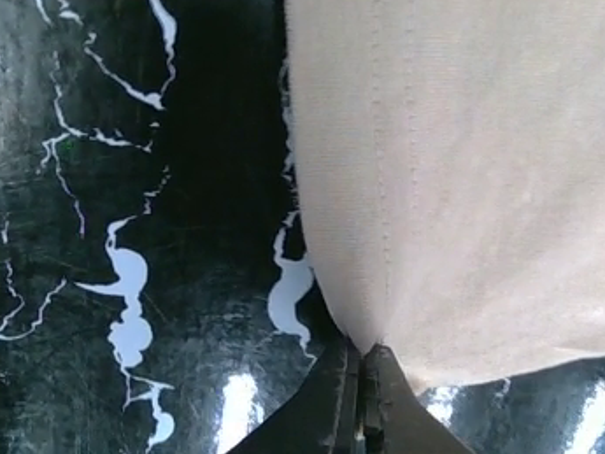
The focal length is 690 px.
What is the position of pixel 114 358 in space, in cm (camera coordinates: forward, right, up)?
(14.7, -3.9, -2.8)

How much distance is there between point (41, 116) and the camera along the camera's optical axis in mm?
122

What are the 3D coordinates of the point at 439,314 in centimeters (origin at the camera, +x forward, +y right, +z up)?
(15.6, 3.2, -2.0)

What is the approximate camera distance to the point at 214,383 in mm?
155

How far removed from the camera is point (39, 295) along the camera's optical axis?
138mm

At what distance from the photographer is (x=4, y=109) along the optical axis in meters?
0.120

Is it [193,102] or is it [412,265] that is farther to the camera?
[412,265]

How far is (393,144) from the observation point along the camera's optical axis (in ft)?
0.447

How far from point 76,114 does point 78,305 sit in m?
0.039

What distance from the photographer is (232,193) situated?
135 millimetres

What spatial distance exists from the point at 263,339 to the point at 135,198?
0.139 ft

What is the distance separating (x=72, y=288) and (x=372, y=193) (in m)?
0.062

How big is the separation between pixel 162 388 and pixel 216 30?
78 mm

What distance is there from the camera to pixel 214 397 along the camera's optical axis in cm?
15.7

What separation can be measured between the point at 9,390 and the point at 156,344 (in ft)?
0.103

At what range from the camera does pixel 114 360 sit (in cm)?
14.8

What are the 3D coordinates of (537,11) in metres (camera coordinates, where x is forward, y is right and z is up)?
(0.128, 0.045, 0.041)

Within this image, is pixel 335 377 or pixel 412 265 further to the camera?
pixel 412 265

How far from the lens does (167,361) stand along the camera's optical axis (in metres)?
0.150

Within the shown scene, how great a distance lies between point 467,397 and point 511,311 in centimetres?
3.0
